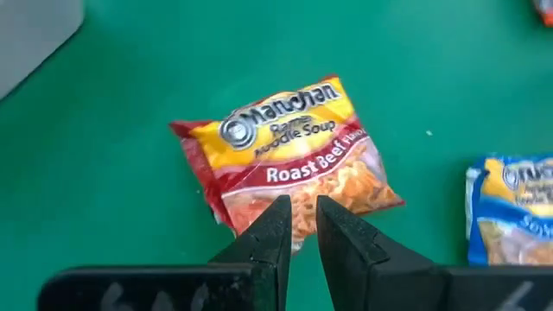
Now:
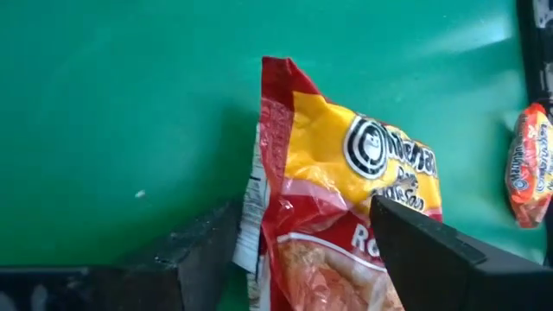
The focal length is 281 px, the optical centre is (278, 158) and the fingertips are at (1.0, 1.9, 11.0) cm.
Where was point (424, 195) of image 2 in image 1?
[330, 117]
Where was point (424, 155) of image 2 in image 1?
[312, 94]
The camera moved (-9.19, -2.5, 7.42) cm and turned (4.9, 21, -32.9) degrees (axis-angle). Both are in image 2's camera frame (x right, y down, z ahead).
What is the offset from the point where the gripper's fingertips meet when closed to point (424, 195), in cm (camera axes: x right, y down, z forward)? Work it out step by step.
Match in image 1: (330, 117)
Lens distortion: small
With the camera's turn undone = (330, 117) rotated by (-4.9, -21, 32.9) degrees = (238, 146)
Disparity in x = 238 - 424 = -186 px
Pixels from centre = 238 - 278 = -40 px
Depth = (focal length * move right - pixels from centre * move ahead) / disparity = (281 * (-9.19) - (-40) * 7.42) / (-186) = (-2582.39 - (-296.8)) / (-186) = -2285.59 / (-186) = 12.3 cm
Right of the camera = (x - centre x) * depth / focal length = (424 - 278) * 12.3 / 281 = 6.4 cm
Down from the camera = (y - centre y) * depth / focal length = (195 - 158) * 12.3 / 281 = 1.6 cm
Offset = (right, down, depth) - fingertips = (6.4, 1.6, 12.3) - (1.0, 1.9, 11.0) = (5.4, -0.3, 1.3) cm
Between the fingers? no
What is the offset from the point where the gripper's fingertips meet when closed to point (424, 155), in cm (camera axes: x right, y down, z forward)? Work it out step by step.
Match in image 1: (312, 94)
Lens distortion: small
With the camera's turn undone = (312, 94) rotated by (-4.9, -21, 32.9) degrees = (236, 117)
Disparity in x = 236 - 424 = -188 px
Pixels from centre = 236 - 278 = -42 px
Depth = (focal length * move right - pixels from centre * move ahead) / disparity = (281 * (-9.19) - (-42) * 7.42) / (-188) = (-2582.39 - (-311.64)) / (-188) = -2270.75 / (-188) = 12.1 cm
Right of the camera = (x - centre x) * depth / focal length = (424 - 278) * 12.1 / 281 = 6.3 cm
Down from the camera = (y - centre y) * depth / focal length = (155 - 158) * 12.1 / 281 = -0.1 cm
Offset = (right, down, depth) - fingertips = (6.3, -0.1, 12.1) - (1.0, 1.9, 11.0) = (5.3, -2.0, 1.1) cm
Between the fingers? no
